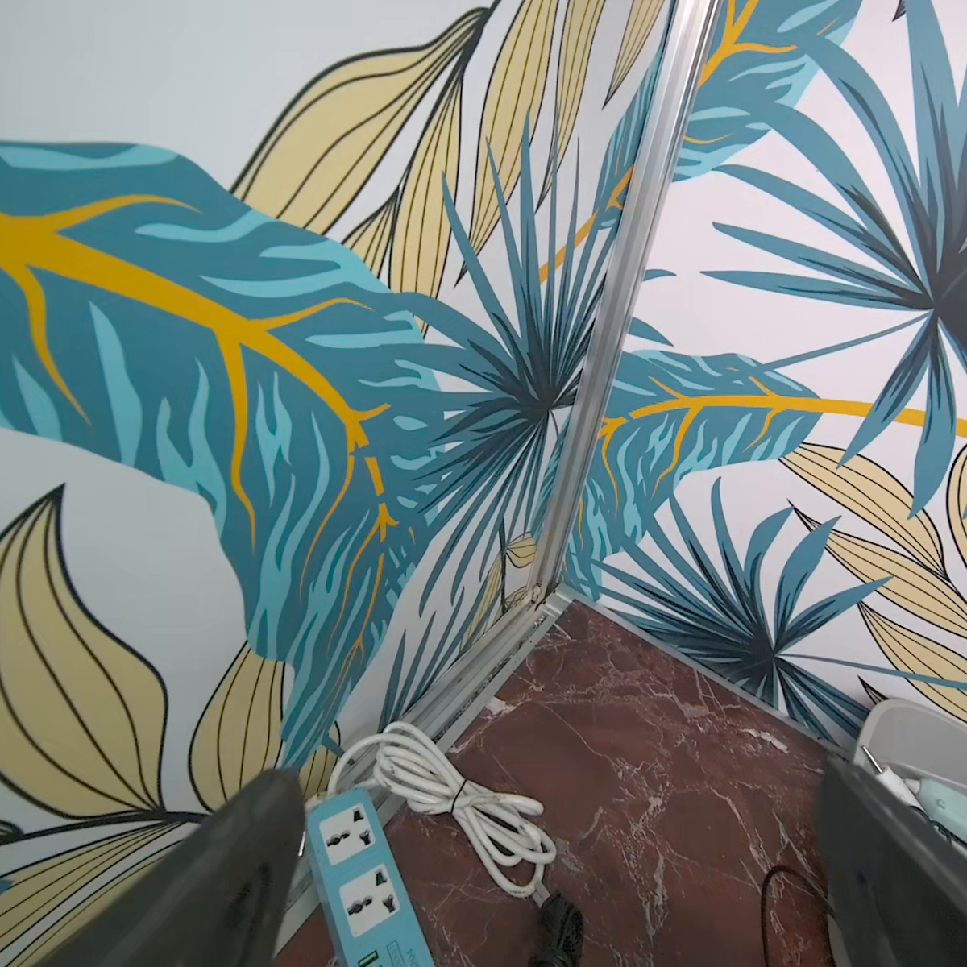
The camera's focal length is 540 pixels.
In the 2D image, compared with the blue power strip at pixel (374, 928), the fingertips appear higher.
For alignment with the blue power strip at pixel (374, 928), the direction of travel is left.
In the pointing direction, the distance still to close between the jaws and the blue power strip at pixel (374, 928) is 0.141 meters.
